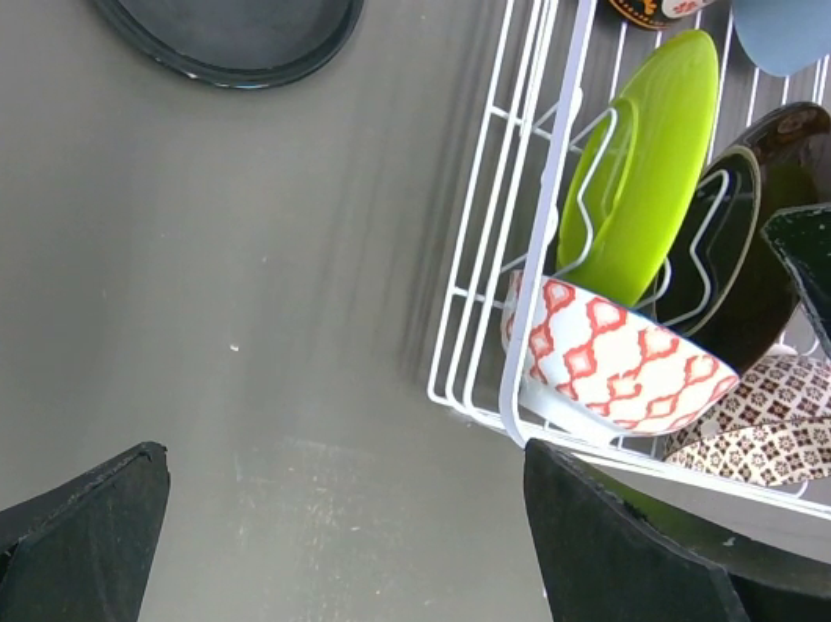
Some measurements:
> What side-to-side motion aligns the claw with the red-patterned bowl @ (607, 375)?
A: right by 11.3cm
B: left by 11.3cm
A
> Left/right offset of the beige patterned bowl @ (767, 434) with respect to the end effector?
A: left by 22.5cm
B: right by 22.5cm
B
> Does the dish rack @ (573, 74) lie closer than 34cm to the tips of the claw?
A: No
B: Yes
B
> Gripper needs to go left or right to reach the black round disc @ (224, 43)?
A: right
B: left
B
> How far ahead of the fingertips, in the direction they point, is the red-patterned bowl @ (607, 375)?
A: 13.1cm
B: 4.1cm
C: 6.0cm
D: 8.9cm
D
